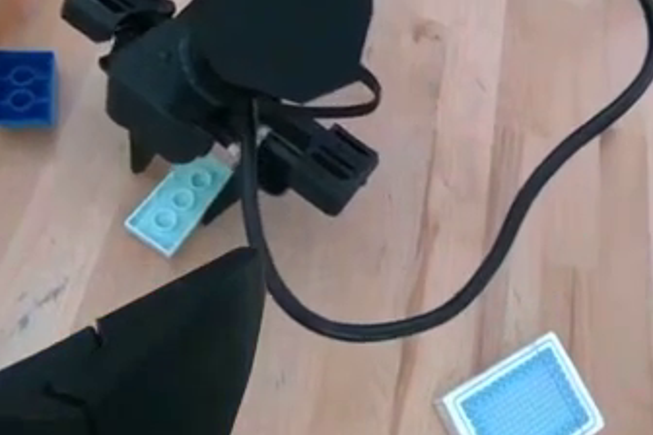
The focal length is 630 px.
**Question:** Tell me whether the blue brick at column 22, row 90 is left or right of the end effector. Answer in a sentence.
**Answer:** To grasp the blue brick at column 22, row 90, the jaws have to slide left.

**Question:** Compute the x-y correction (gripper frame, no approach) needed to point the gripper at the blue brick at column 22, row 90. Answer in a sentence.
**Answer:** In the tool frame, pointing the fingers straight at the blue brick at column 22, row 90 calls for a shift of 229 millimetres to the left and 32 millimetres down.

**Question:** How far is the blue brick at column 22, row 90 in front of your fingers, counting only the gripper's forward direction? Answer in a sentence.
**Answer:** Depth-wise, along the approach, the blue brick at column 22, row 90 lies in front of the fingers by 252 millimetres.

